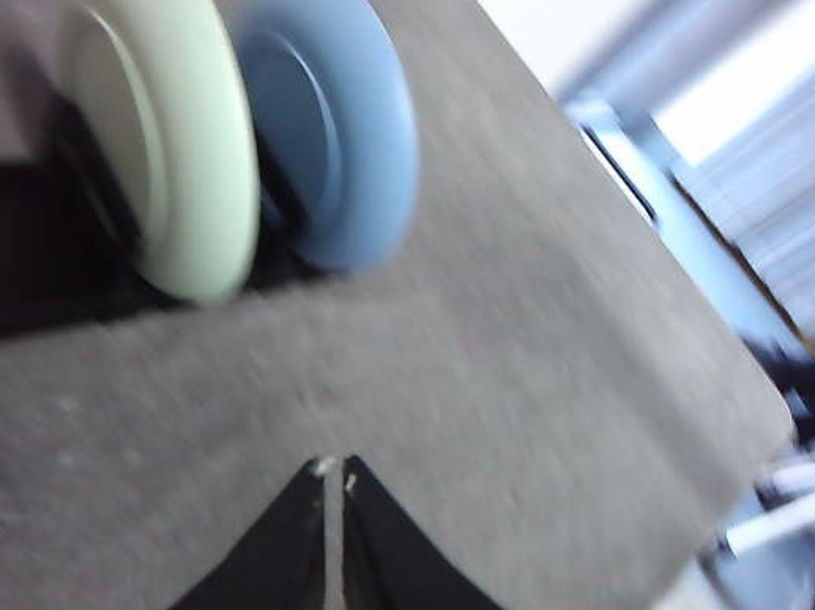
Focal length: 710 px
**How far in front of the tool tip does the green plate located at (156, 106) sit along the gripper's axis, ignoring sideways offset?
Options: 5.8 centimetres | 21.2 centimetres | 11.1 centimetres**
21.2 centimetres

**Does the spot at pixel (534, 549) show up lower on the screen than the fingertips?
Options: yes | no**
yes

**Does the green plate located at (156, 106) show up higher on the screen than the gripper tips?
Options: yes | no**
yes

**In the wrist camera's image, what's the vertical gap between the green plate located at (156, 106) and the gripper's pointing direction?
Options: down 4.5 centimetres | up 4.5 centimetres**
up 4.5 centimetres

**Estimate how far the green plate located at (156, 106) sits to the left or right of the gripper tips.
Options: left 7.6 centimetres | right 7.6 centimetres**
left 7.6 centimetres

